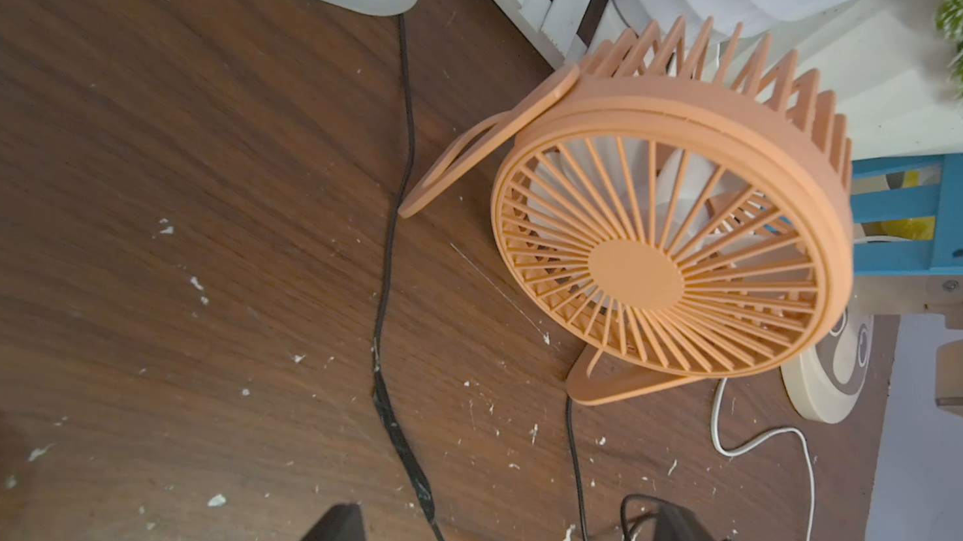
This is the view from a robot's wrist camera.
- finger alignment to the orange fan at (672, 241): 6.0 centimeters to the right, then 2.0 centimeters up
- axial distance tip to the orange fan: 7.9 centimeters
